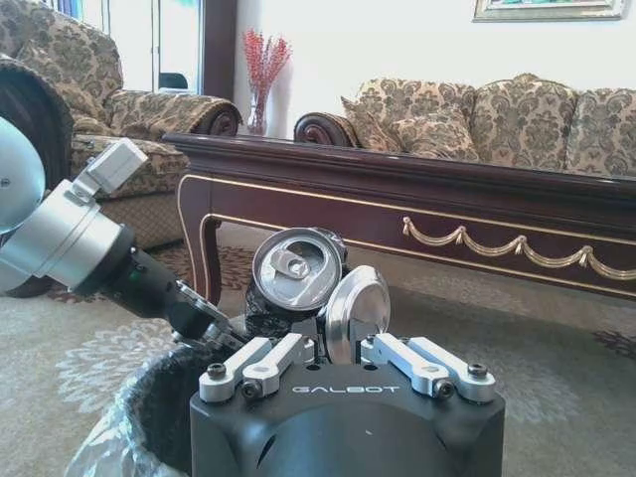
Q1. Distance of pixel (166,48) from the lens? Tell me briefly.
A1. 3.01 m, roughly.

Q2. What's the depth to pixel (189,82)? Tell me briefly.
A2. Depth: 2.99 m.

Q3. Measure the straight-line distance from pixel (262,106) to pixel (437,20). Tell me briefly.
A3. 1.37 m or so.

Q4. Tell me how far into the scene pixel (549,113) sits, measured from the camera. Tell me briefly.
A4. It's roughly 2.20 m from the lens.

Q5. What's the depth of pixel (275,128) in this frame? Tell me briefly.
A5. It's roughly 3.20 m from the lens.

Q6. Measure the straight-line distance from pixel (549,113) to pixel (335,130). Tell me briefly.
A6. About 1.24 m apart.

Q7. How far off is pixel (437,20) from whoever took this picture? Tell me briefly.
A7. Depth: 2.59 m.

